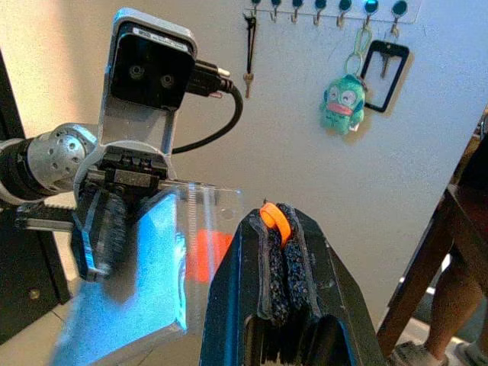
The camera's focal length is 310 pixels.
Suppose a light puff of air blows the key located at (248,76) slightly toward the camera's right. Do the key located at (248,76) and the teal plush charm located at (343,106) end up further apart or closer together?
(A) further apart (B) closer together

B

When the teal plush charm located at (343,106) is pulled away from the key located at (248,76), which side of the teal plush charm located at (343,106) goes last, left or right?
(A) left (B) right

A

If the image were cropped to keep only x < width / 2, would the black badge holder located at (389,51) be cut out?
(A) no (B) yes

B

